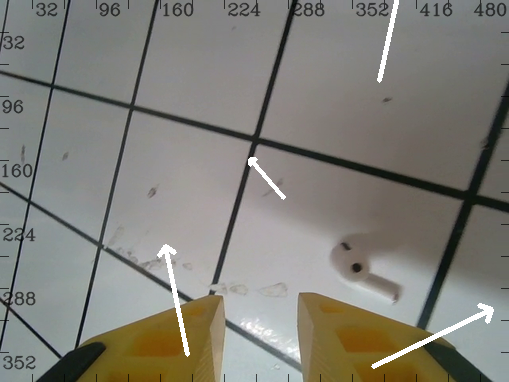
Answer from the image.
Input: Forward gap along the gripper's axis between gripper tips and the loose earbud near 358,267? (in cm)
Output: 4.4 cm
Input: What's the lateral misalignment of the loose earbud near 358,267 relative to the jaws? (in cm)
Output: Right: 4.5 cm
